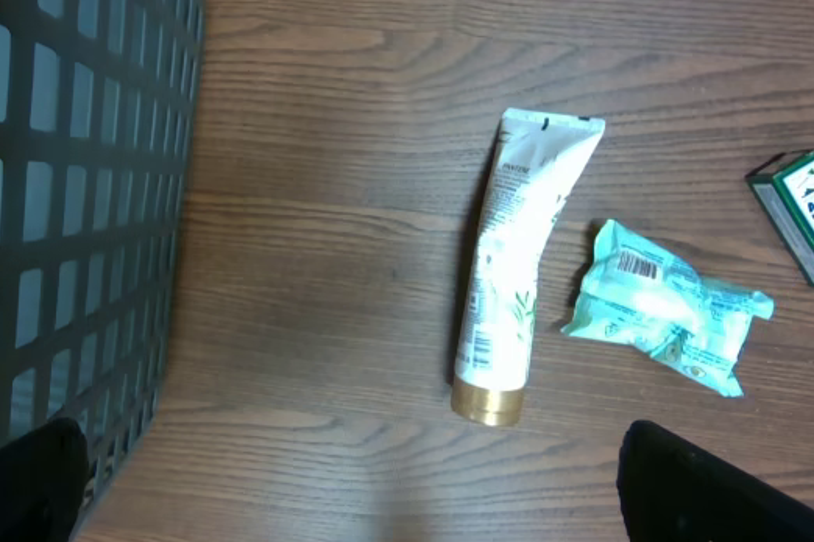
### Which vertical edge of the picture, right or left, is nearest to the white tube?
right

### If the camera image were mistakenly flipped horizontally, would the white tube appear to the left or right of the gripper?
left

